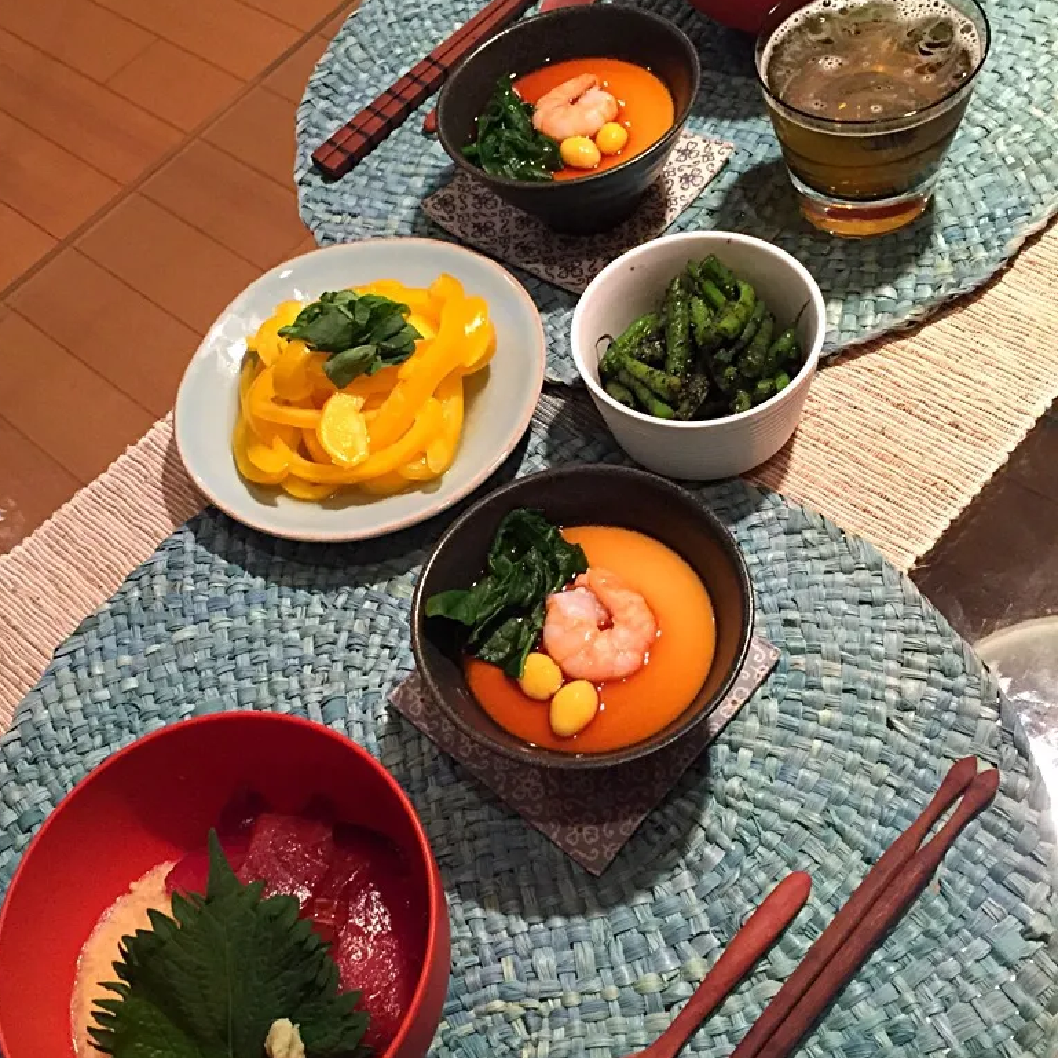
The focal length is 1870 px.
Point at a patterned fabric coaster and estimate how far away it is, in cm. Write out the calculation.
Location: (585, 795)
Endpoints: (442, 749), (758, 688)
Apparent size = sqrt((758 - 442)^2 + (749 - 688)^2) = 322 px
True size ≈ 10.5 cm
Depth = focal length * true size / apparent size = 1870 * 10.5 / 322 = 61.0 cm
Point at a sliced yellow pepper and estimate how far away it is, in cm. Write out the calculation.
Location: (370, 406)
Endpoints: (235, 458), (494, 340)
Apparent size = sqrt((494 - 235)^2 + (458 - 340)^2) = 285 px
True size ≈ 10.6 cm
Depth = focal length * true size / apparent size = 1870 * 10.6 / 285 = 69.6 cm
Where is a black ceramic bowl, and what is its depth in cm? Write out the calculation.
Location: (585, 509)
Endpoints: (412, 639), (739, 551)
Apparent size = sqrt((739 - 412)^2 + (639 - 551)^2) = 339 px
True size ≈ 11.2 cm
Depth = focal length * true size / apparent size = 1870 * 11.2 / 339 = 61.8 cm
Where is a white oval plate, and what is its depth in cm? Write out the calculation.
Location: (352, 506)
Endpoints: (182, 454), (540, 325)
Apparent size = sqrt((540 - 182)^2 + (454 - 325)^2) = 381 px
True size ≈ 14.4 cm
Depth = focal length * true size / apparent size = 1870 * 14.4 / 381 = 70.7 cm
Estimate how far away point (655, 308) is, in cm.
68.8
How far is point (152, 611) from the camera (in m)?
0.687
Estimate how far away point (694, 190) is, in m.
0.735
